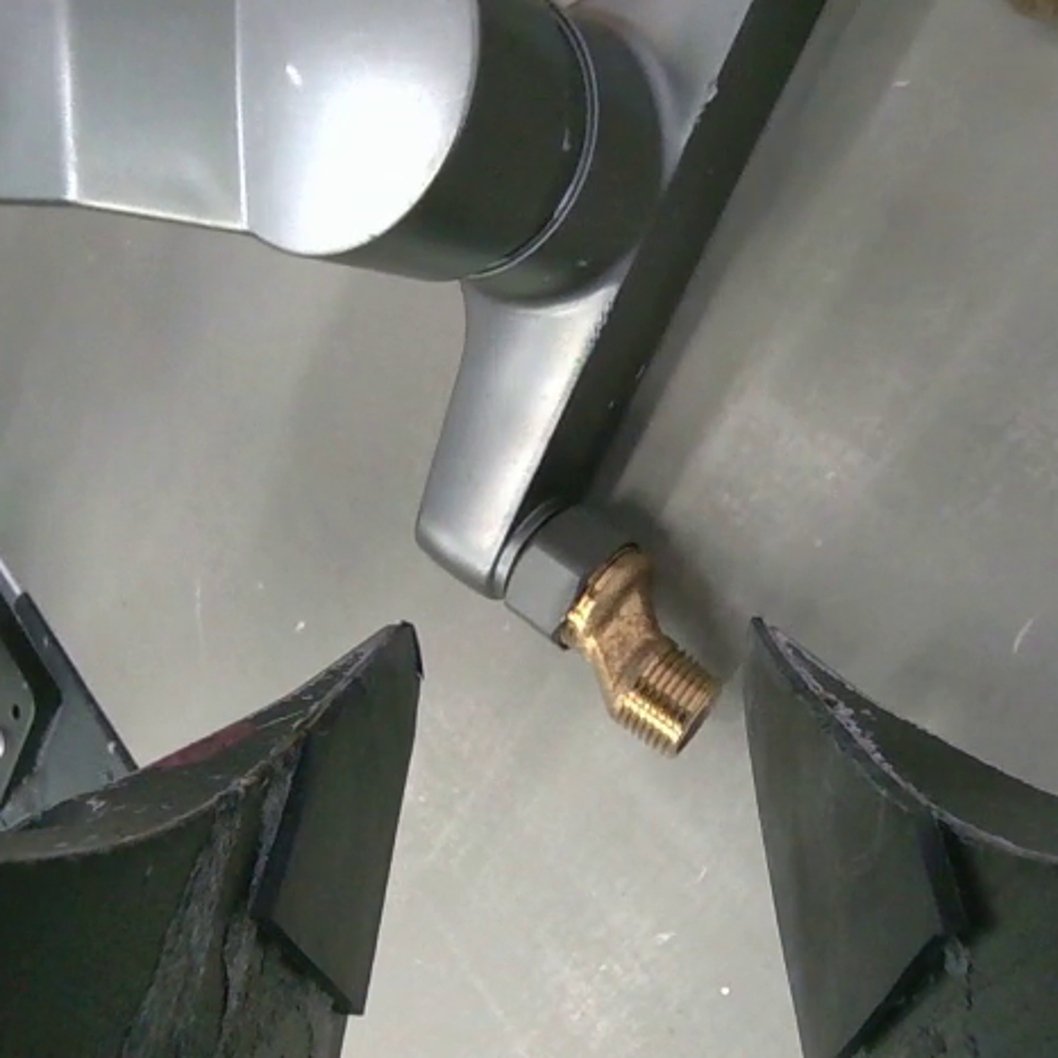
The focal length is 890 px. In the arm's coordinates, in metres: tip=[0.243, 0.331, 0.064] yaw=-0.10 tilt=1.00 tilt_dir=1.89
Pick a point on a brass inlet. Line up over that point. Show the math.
Brass inlet: pixel (661, 691)
Going straight down, the gripper lands at: (709, 622)
Offset right in the picture ~ 0.000 m
Offset up in the picture ~ -0.011 m
Picture right, in the arm's axes = (cos(yaw), sin(yaw)) = (cos(-0.10), sin(-0.10)) = (0.995, -0.100)
Picture up, in the arm's axes = (-sin(yaw), cos(yaw)) = (0.100, 0.995)
Move = offset right * picture right + offset up * picture up = 0.000 * (0.995, -0.100) + (-0.011) * (0.100, 0.995) = (-0.001, -0.011) m
Goal = tip + move = (0.243, 0.331) + (-0.001, -0.011) = (0.242, 0.320) m
Distance to move = sqrt((-0.001)**2 + (-0.011)**2) = 0.011 m
Lined up before moving (within 0.02 m)? 0.011 < 0.02, so yes
